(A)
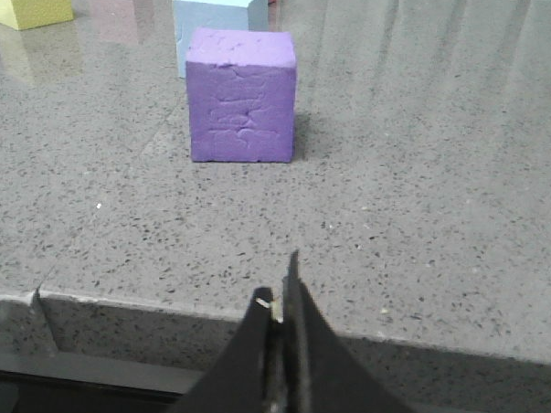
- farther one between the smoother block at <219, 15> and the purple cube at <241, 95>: The smoother block.
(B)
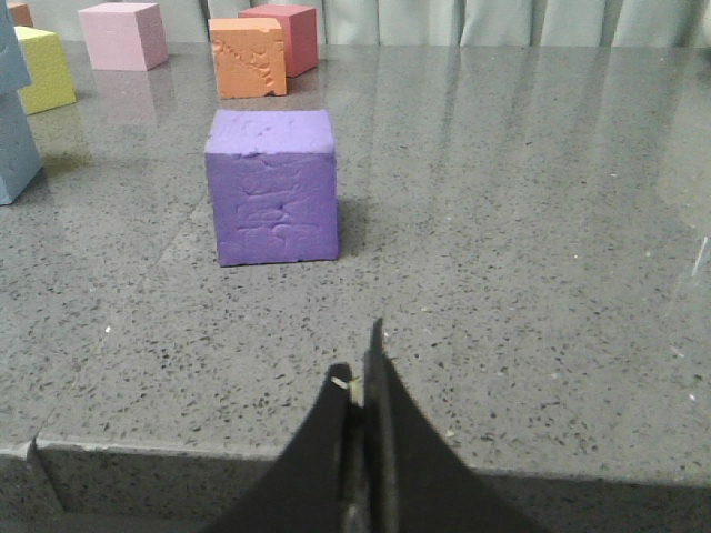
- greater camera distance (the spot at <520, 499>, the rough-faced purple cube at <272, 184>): The rough-faced purple cube at <272, 184>.
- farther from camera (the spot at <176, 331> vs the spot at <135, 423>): The spot at <176, 331>.
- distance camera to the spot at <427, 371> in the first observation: 17.5 centimeters.
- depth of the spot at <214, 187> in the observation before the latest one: 24.3 centimeters.
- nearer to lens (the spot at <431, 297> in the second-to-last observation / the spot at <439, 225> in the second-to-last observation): The spot at <431, 297> in the second-to-last observation.
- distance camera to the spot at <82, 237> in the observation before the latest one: 20.8 centimeters.
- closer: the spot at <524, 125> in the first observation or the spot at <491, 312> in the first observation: The spot at <491, 312> in the first observation.
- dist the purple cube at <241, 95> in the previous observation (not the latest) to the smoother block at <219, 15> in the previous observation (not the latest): 12.3 centimeters.
